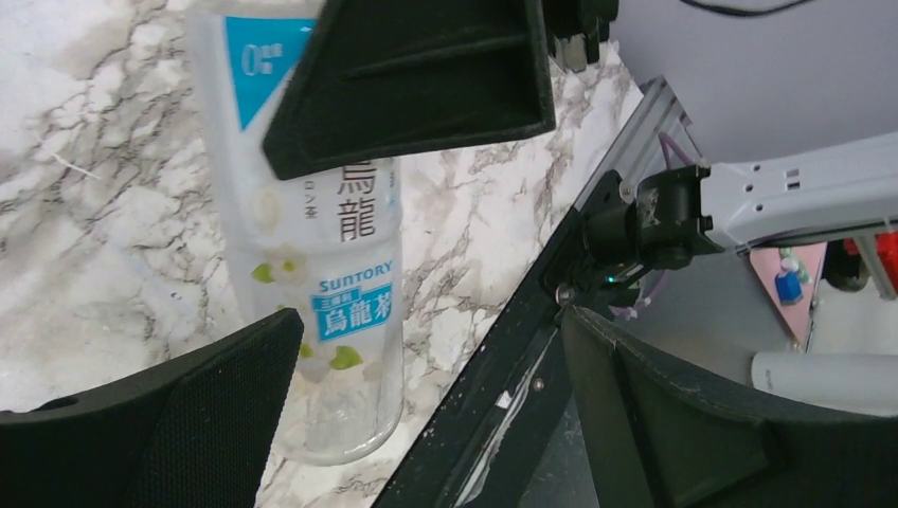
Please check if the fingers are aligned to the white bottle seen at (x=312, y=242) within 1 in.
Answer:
No
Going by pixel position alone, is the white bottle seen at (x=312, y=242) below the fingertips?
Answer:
No
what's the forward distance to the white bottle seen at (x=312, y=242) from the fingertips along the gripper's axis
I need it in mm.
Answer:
16 mm
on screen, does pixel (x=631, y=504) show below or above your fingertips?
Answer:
Below
